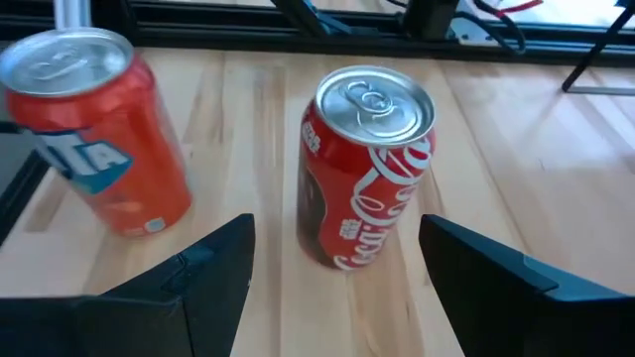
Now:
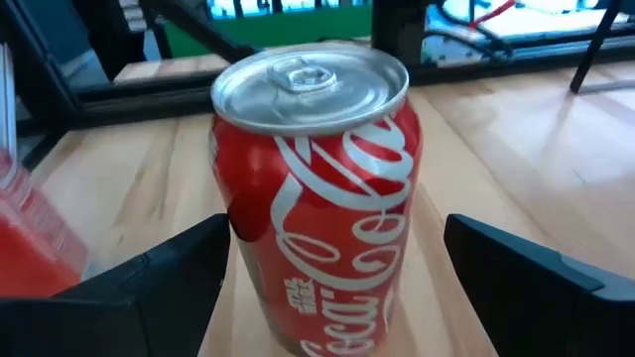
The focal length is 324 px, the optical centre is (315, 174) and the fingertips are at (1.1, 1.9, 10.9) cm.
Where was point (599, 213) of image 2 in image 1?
[546, 193]
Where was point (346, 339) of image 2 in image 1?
[364, 254]
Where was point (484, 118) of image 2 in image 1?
[484, 98]
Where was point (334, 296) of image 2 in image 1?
[370, 228]
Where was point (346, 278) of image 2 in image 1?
[381, 219]
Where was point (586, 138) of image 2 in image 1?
[558, 133]
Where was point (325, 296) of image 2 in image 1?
[365, 229]
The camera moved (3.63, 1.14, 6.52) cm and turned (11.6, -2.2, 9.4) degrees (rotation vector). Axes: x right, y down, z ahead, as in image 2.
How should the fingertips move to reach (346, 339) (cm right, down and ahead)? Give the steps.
Match in image 1: (364, 254)
Lens distortion: small
Corrected for the turn = (364, 254) rotated by (-11.6, 2.2, -9.4) degrees = (400, 318)
Disparity in x = 400 - 346 = 54 px
Pixels from centre = 400 - 315 = 85 px
Depth = (focal length * move right - pixels from centre * move ahead) / disparity = (324 * 3.63 - 85 * 6.52) / 54 = (1176.12 - 554.2) / 54 = 621.92 / 54 = 11.5 cm
Right of the camera = (x - centre x) * depth / focal length = (346 - 315) * 11.5 / 324 = 1.1 cm
Down from the camera = (y - centre y) * depth / focal length = (339 - 174) * 11.5 / 324 = 5.9 cm
Offset = (right, down, depth) - fingertips = (1.1, 5.9, 11.5) - (1.1, 1.9, 10.9) = (0.0, 4.0, 0.6) cm
Would the fingertips close on that exact spot? no
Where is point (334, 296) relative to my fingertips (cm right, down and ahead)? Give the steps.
Match in image 1: (370, 228)
Lens distortion: small
Corrected for the turn = (370, 228) rotated by (-11.6, 2.2, -9.4) degrees = (400, 288)
Disparity in x = 400 - 334 = 66 px
Pixels from centre = 400 - 315 = 85 px
Depth = (focal length * move right - pixels from centre * move ahead) / disparity = (324 * 3.63 - 85 * 6.52) / 66 = (1176.12 - 554.2) / 66 = 621.92 / 66 = 9.4 cm
Right of the camera = (x - centre x) * depth / focal length = (334 - 315) * 9.4 / 324 = 0.6 cm
Down from the camera = (y - centre y) * depth / focal length = (296 - 174) * 9.4 / 324 = 3.5 cm
Offset = (right, down, depth) - fingertips = (0.6, 3.5, 9.4) - (1.1, 1.9, 10.9) = (-0.5, 1.6, -1.5) cm
Would the fingertips close on that exact spot? maybe
